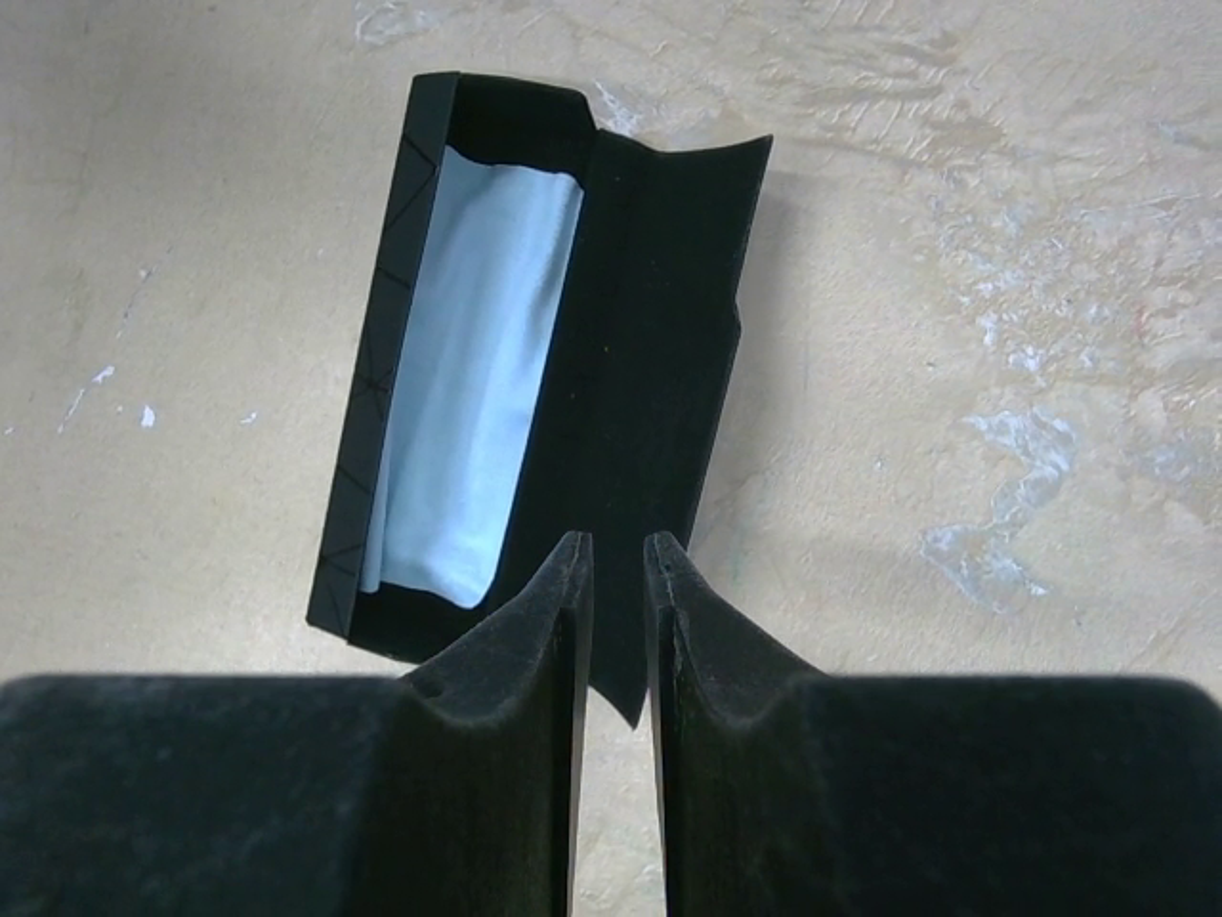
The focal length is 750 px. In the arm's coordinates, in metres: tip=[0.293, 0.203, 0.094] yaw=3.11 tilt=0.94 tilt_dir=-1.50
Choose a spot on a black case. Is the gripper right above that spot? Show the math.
Black case: at (650, 323)
Spot straight below the gripper: (658, 529)
Error right in the picture ≈ -0.001 m
Error up in the picture ≈ 0.060 m
Picture right, in the arm's axes = (cos(yaw), sin(yaw)) = (cos(3.11), sin(3.11)) = (-1.000, 0.032)
Picture up, in the arm's axes = (-sin(yaw), cos(yaw)) = (-0.032, -1.000)
Move = error right × picture right + error up × picture up = -0.001 × (-1.000, 0.032) + 0.060 × (-0.032, -1.000) = (-0.001, -0.060) m
Target = tip + move = (0.293, 0.203) + (-0.001, -0.060) = (0.292, 0.143) m
Distance to move = √((-0.001)² + (-0.060)²) = 0.060 m
Lined up (within 0.02 m)? 0.060 ≥ 0.02, so no
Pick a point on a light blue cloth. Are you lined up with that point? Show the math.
Light blue cloth: at (470, 381)
Spot straight below the gripper: (658, 529)
Error right in the picture ≈ -0.057 m
Error up in the picture ≈ 0.046 m
Picture right, in the arm's axes = (cos(yaw), sin(yaw)) = (cos(3.11), sin(3.11)) = (-1.000, 0.032)
Picture up, in the arm's axes = (-sin(yaw), cos(yaw)) = (-0.032, -1.000)
Move = error right × picture right + error up × picture up = -0.057 × (-1.000, 0.032) + 0.046 × (-0.032, -1.000) = (0.056, -0.048) m
Target = tip + move = (0.293, 0.203) + (0.056, -0.048) = (0.349, 0.155) m
Distance to move = √(0.056² + (-0.048)²) = 0.074 m
Lined up (within 0.02 m)? 0.074 ≥ 0.02, so no
